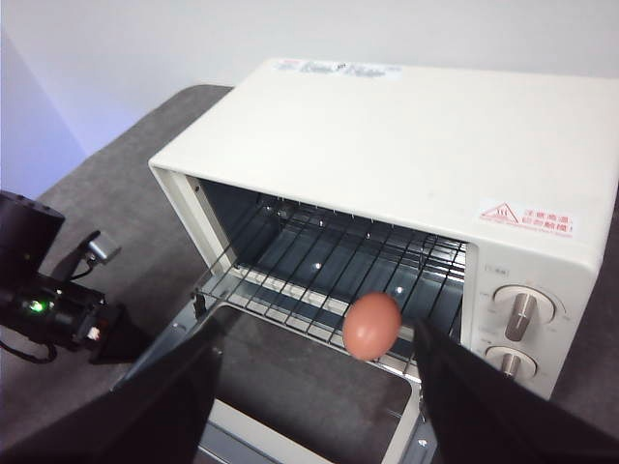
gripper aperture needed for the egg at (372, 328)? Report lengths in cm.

Around 4.6 cm across.

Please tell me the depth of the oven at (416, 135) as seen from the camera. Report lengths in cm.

34.5 cm from the camera.

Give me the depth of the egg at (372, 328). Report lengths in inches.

That's 13.3 in.

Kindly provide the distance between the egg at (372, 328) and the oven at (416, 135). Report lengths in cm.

I'd say 15.5 cm.

